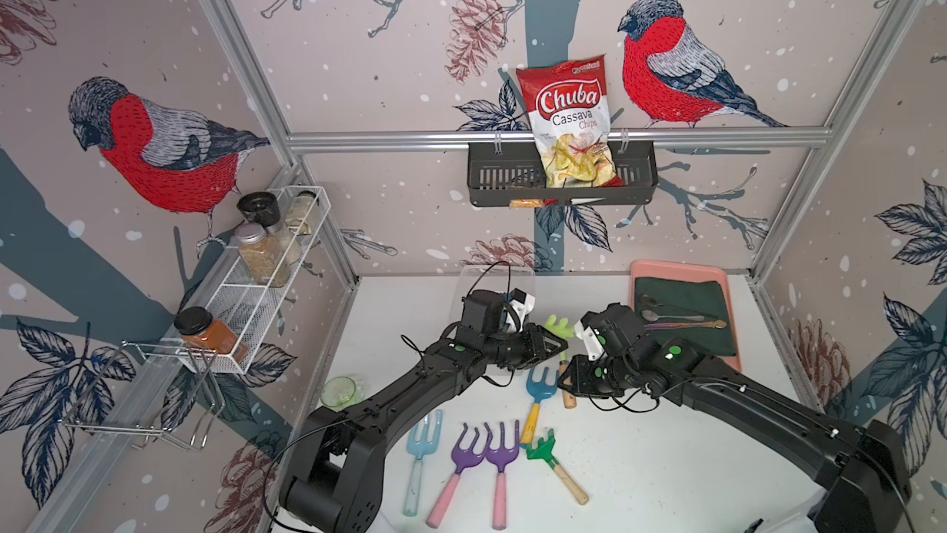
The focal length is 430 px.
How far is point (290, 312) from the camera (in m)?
1.00
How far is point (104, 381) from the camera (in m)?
0.58
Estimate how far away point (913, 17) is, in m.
0.76
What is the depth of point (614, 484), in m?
0.86
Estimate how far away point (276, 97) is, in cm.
89.2
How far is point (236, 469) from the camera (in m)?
0.81
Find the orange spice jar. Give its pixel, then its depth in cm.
(197, 328), 59.9 cm
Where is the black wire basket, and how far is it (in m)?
(498, 172), 0.964 m
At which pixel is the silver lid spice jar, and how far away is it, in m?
(264, 253), 0.728 m
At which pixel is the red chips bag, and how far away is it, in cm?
(568, 101), 82.9 cm
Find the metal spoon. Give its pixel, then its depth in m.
(648, 314), 1.110 m
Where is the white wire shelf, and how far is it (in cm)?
(222, 333), 63.5 cm
